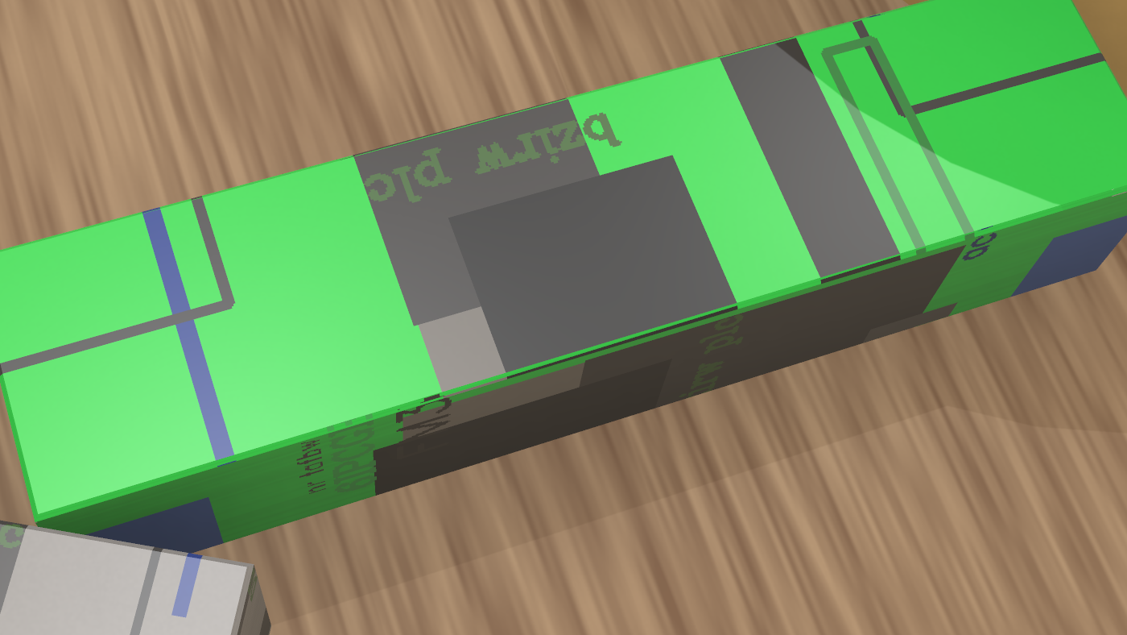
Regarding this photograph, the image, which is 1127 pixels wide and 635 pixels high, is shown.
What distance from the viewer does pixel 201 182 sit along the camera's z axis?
326mm

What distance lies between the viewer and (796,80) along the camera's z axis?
0.301m

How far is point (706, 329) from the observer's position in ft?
0.939

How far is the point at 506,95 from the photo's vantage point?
1.114 ft

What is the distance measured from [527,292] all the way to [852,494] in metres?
0.074

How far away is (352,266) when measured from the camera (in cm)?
27.9

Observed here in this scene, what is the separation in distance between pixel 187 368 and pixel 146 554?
30 millimetres

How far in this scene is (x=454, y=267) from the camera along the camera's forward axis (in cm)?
28.1

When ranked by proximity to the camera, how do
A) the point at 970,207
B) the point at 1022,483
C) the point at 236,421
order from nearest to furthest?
the point at 236,421
the point at 970,207
the point at 1022,483

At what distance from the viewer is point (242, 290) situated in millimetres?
276

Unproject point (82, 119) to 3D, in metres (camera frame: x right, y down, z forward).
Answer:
(-0.092, -0.038, 0.330)

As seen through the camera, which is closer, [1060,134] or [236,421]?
[236,421]

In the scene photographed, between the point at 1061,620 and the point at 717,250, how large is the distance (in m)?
0.091

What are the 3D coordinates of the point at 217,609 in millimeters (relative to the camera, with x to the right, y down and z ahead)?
(-51, 43, 255)

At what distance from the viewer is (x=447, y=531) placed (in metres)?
0.302

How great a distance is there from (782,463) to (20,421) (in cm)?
13.2

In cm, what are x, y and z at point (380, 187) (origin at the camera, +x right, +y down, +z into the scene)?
(-3.0, -2.1, 28.6)

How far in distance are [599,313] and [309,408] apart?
0.049m

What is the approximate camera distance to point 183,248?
0.278 meters

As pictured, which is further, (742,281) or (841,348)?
(841,348)

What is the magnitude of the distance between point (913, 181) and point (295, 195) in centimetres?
10.4

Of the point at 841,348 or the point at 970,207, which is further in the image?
the point at 841,348

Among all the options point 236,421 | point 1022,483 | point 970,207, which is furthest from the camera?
point 1022,483
